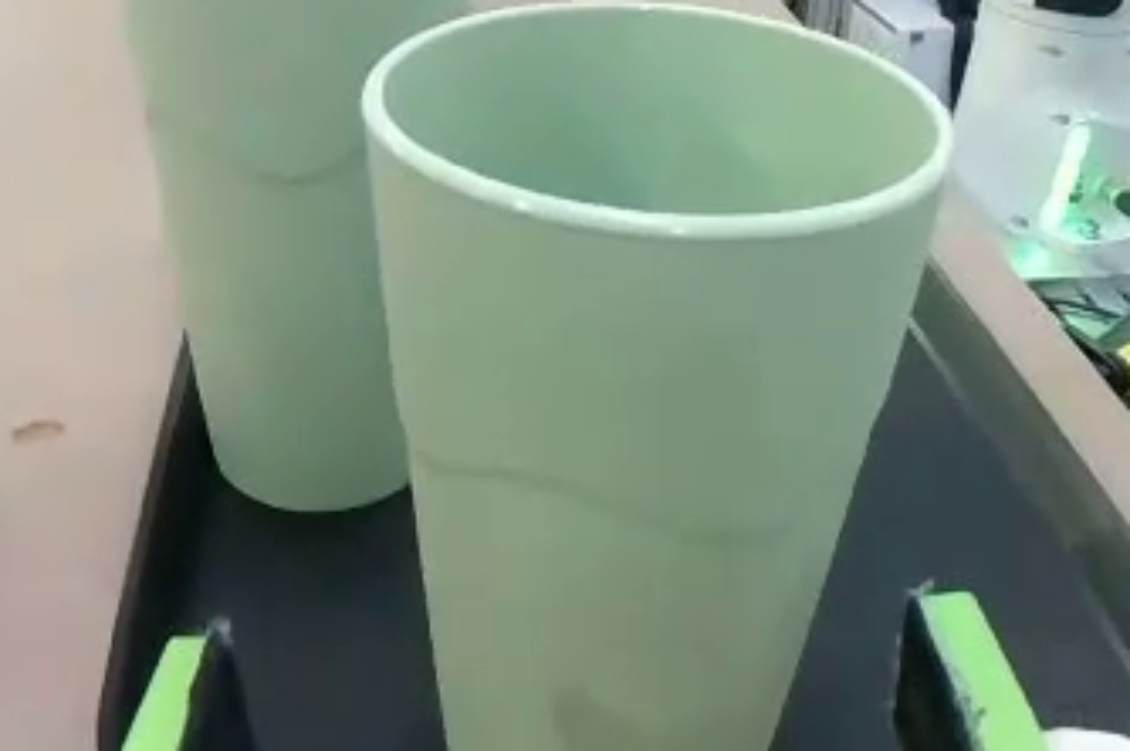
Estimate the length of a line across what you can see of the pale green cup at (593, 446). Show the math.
Real span ≈ 6.9 cm
Opposite edges: (412, 466), (873, 417)
Span in the image = √((873 − 412)² + (466 − 417)²) = 464 px
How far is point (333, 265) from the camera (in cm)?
27.9
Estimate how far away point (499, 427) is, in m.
0.163
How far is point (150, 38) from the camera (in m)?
0.255
